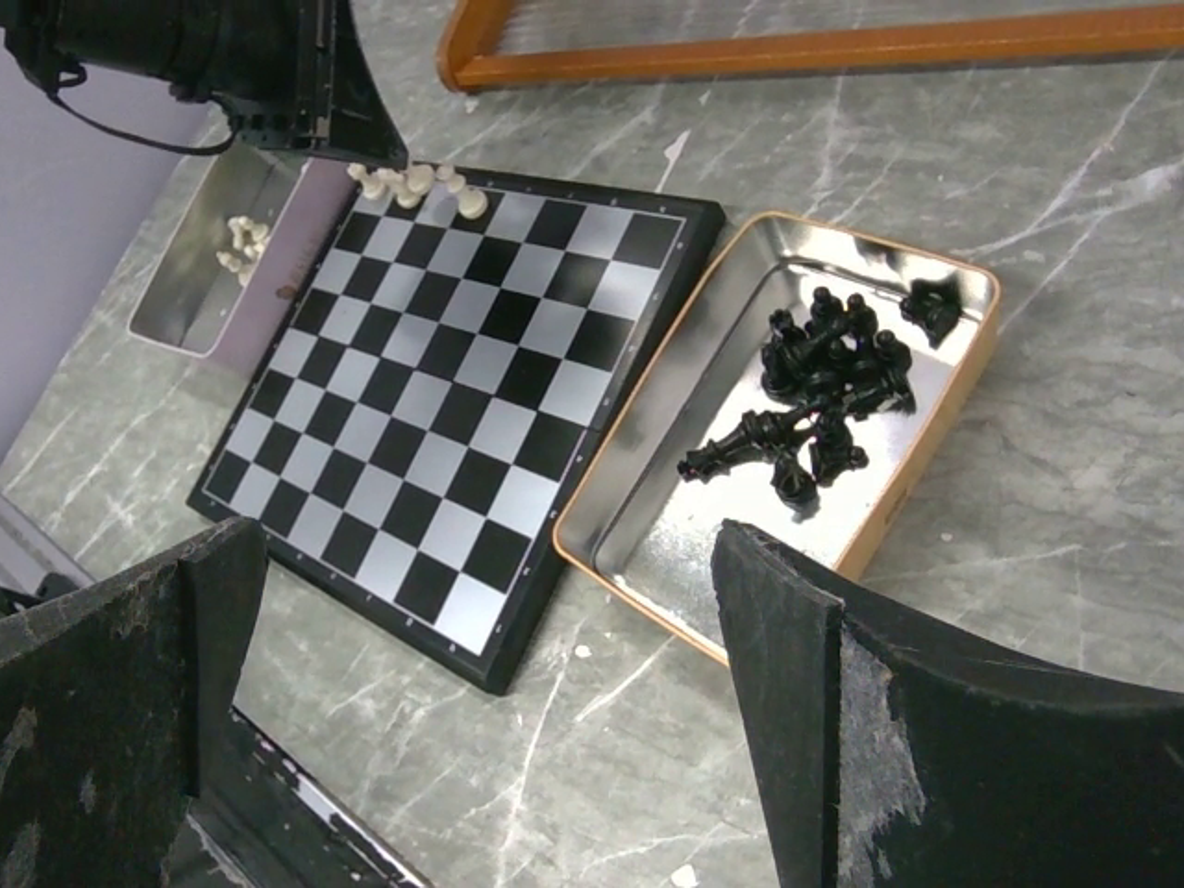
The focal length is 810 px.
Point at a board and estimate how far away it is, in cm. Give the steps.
Pixel: (472, 328)
Edges: (344, 601), (542, 181)
Size in the image = sqrt((542 - 344)^2 + (601 - 181)^2) = 464 px
Actual size: about 27.8 cm
Depth = focal length * actual size / size in the image = 810 * 27.8 / 464 = 48.5 cm
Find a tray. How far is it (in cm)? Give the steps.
Pixel: (637, 528)
Edges: (661, 623), (893, 242)
Size in the image = sqrt((893 - 661)^2 + (623 - 242)^2) = 446 px
Actual size: about 20.3 cm
Depth = focal length * actual size / size in the image = 810 * 20.3 / 446 = 36.9 cm
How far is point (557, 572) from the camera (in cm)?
41.0
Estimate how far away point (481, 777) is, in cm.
39.7
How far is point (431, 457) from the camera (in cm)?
46.1
